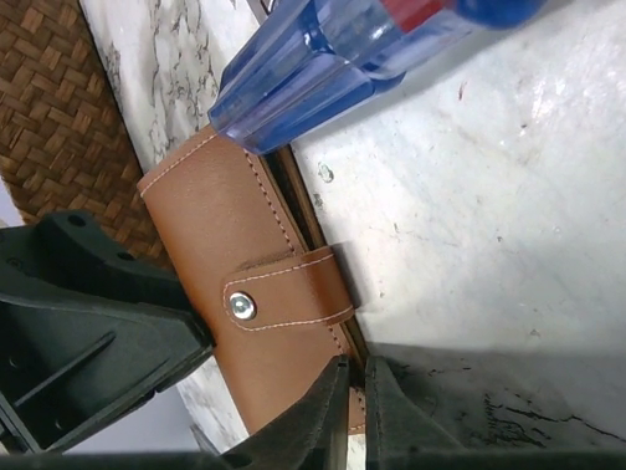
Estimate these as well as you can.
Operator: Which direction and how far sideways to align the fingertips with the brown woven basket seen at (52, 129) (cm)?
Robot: Left 19.7 cm.
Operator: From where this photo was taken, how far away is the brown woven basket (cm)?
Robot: 29.7 cm.
